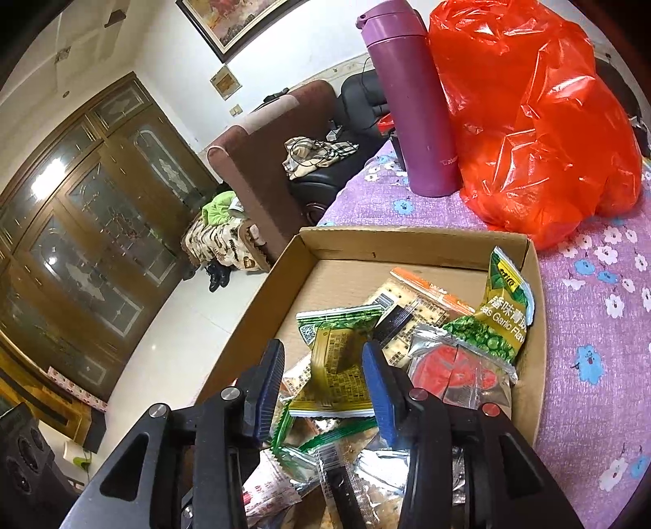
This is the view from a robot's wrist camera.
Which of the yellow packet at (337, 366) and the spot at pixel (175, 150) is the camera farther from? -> spot at pixel (175, 150)
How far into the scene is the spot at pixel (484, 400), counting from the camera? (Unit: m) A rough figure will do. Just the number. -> 0.09
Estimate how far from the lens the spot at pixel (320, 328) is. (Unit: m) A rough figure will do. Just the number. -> 0.14
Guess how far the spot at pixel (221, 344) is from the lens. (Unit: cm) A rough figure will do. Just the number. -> 154
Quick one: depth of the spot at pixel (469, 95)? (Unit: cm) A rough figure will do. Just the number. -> 18
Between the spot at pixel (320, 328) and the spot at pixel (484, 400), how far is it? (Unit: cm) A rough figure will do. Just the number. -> 9
